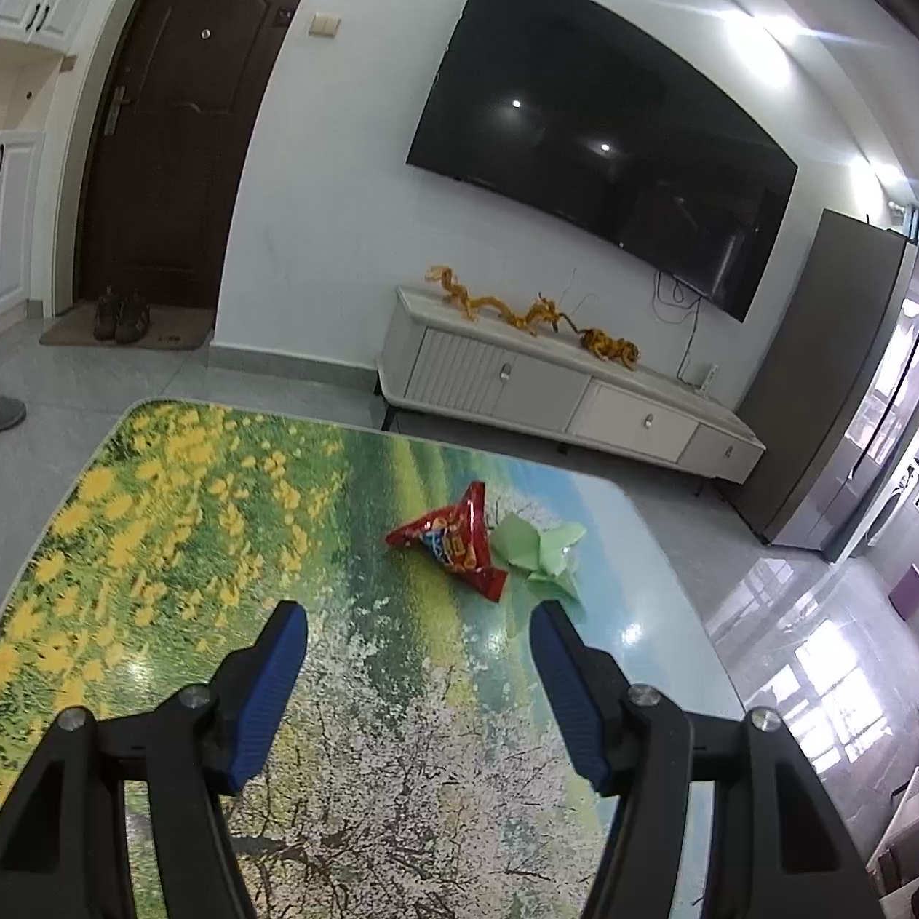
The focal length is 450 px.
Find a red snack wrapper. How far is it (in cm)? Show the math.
Position in the image: (452, 533)
Edges: (443, 567), (484, 491)
Apparent span = √((484 − 443)² + (567 − 491)²) = 86 px
True span ≈ 6.2 cm
Distance = focal length × true span / apparent span = 450 × 6.2 / 86 = 32.4 cm
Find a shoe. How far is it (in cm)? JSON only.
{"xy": [136, 313], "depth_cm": 143.7}
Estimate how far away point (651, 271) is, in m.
1.423
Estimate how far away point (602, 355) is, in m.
1.490
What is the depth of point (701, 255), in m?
1.325
